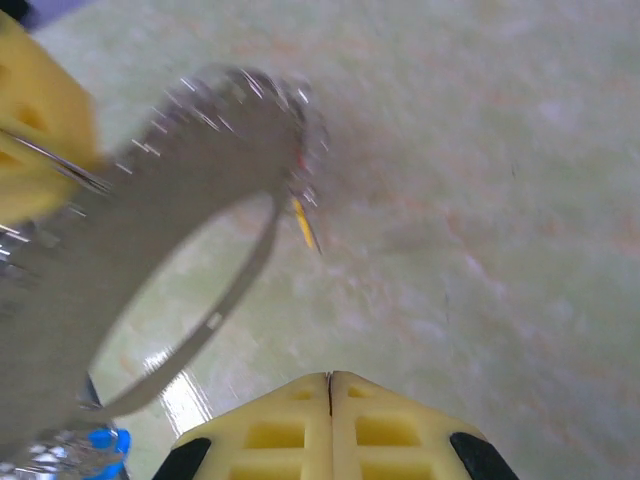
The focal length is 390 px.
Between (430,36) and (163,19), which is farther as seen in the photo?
(163,19)

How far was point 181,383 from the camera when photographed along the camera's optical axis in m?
0.26

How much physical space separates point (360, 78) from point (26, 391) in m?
0.33

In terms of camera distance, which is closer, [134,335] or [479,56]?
[134,335]

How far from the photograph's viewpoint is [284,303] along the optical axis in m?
0.27

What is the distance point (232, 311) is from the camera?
0.902ft

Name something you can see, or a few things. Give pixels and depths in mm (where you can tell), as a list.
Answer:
- keyring (190,255)
- yellow key (305,222): 297 mm
- blue key (100,438): 151 mm

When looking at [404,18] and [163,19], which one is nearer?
[404,18]

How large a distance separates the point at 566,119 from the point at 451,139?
0.09 metres

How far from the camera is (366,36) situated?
0.38m

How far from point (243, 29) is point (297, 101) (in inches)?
5.01

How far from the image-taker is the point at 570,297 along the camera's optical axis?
24.4 cm

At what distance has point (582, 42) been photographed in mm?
331

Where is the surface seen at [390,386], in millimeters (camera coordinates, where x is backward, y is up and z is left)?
(-238, -89, -42)

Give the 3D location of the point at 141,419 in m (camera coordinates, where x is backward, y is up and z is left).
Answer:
(-0.252, -0.117, 0.119)

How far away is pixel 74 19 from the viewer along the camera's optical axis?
46.6 cm

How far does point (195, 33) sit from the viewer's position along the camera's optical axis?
0.42m

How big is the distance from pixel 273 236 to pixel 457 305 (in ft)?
0.45
